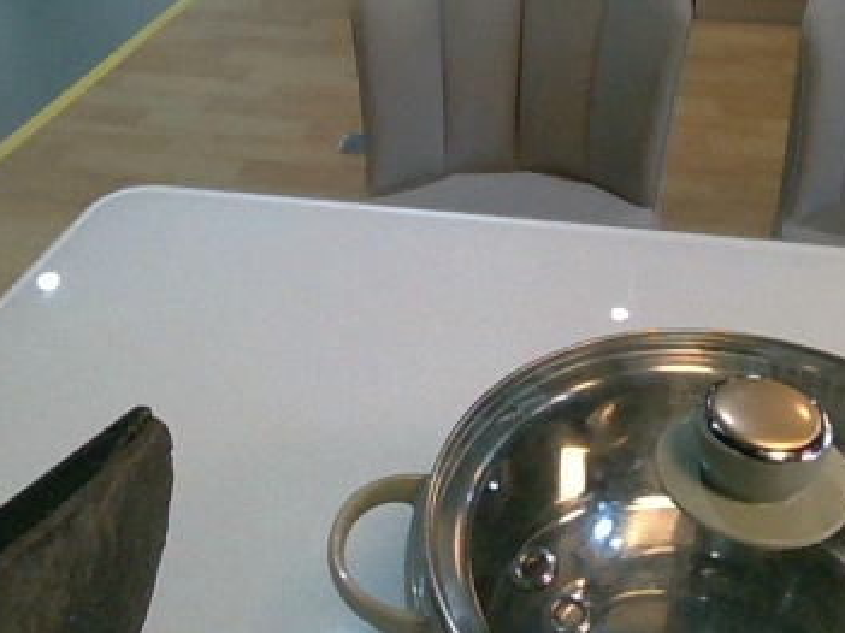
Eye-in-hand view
Q: lateral offset of the pot at pixel (745, 530) from the end effector's fingertips. [centimetres] Reply in plain English.
Answer:
About 8.2cm right, I think.
Tell me whether the pot at pixel (745, 530) is above or below the gripper axis in the wrist view, and how far. [centimetres] Reply in plain English.
Answer:
The pot at pixel (745, 530) is 17.2cm down.
Work out how far the pot at pixel (745, 530) is from the camera's viewpoint. [centimetres] Reply in plain English.
Answer:
It's about 31.9cm away.
